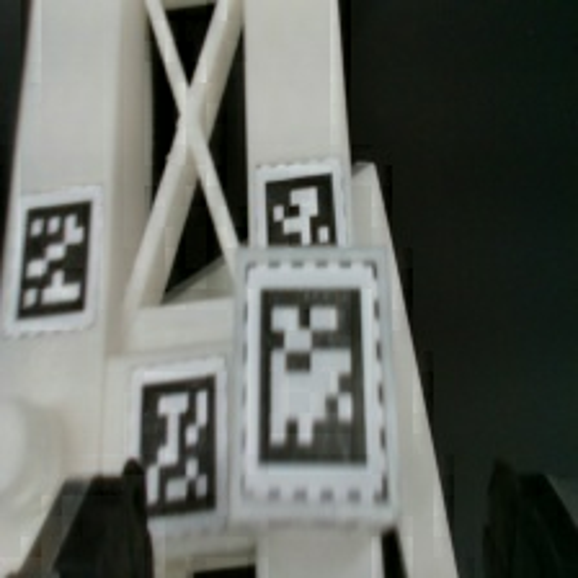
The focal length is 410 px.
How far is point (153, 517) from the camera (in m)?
0.09
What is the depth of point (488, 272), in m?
0.19
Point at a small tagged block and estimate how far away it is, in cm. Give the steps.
Location: (313, 434)
Endpoints: (236, 388), (393, 388)
Size in the image = 393 - 236 = 157 px
True size ~ 2.7 cm
Distance = focal length * true size / size in the image = 410 * 2.7 / 157 = 7.1 cm
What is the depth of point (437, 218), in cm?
18.5
